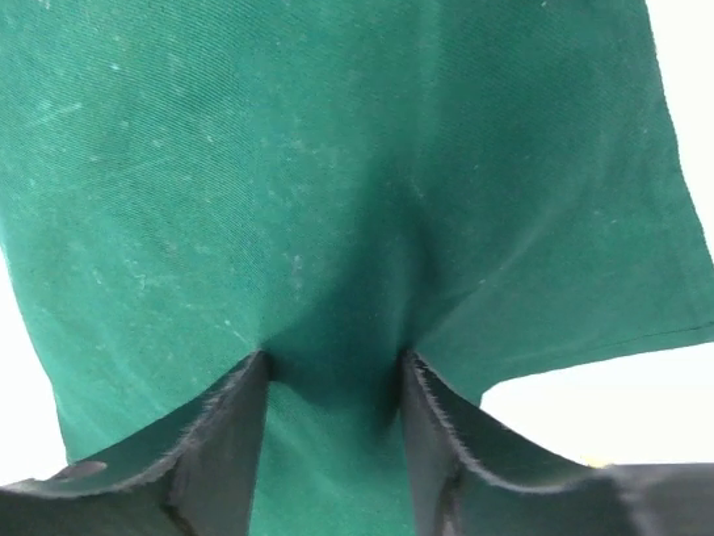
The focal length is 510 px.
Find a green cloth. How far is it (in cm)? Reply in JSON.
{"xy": [332, 160], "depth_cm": 11.6}
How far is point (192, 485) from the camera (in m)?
0.068
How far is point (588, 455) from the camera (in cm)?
20.8
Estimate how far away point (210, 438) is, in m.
0.088
